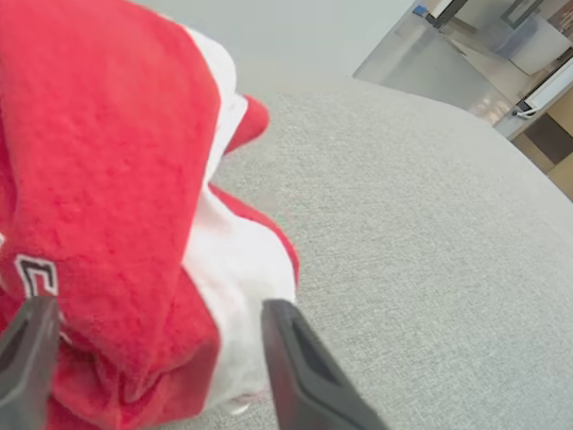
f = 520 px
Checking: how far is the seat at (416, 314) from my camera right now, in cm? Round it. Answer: around 34 cm
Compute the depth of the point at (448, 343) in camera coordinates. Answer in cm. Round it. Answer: around 34 cm
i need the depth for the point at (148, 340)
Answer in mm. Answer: around 110 mm
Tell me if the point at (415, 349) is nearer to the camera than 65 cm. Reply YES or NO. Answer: YES
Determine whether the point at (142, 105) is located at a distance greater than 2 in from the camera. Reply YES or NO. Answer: YES
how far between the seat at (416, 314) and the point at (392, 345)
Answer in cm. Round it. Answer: around 4 cm
